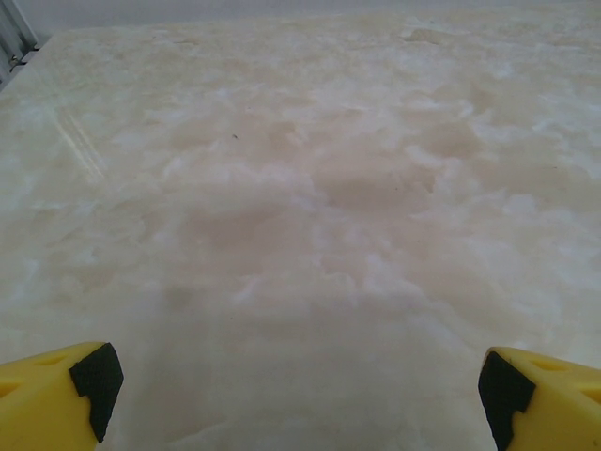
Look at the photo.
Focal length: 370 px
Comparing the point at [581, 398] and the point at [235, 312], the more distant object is the point at [235, 312].
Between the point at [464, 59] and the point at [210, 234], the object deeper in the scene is the point at [464, 59].
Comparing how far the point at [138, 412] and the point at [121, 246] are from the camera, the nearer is the point at [138, 412].
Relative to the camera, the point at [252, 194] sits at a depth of 8.6 inches.
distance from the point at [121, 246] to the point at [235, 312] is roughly 3.0 inches
